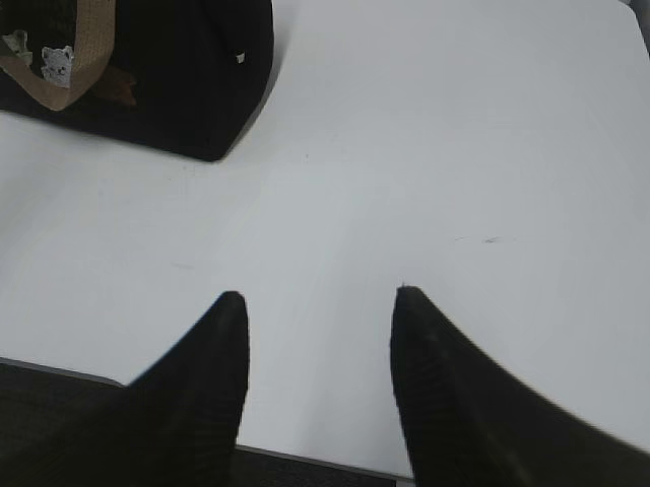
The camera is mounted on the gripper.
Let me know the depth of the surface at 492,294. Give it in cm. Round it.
From the viewpoint of this photo, the surface at 492,294 is 38 cm away.
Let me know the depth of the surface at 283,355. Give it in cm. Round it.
From the viewpoint of this photo, the surface at 283,355 is 35 cm away.
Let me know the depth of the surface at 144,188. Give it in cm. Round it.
From the viewpoint of this photo, the surface at 144,188 is 43 cm away.
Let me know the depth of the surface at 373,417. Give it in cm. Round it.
From the viewpoint of this photo, the surface at 373,417 is 32 cm away.
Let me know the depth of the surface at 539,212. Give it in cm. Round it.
From the viewpoint of this photo, the surface at 539,212 is 42 cm away.
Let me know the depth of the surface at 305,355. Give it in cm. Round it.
From the viewpoint of this photo, the surface at 305,355 is 35 cm away.
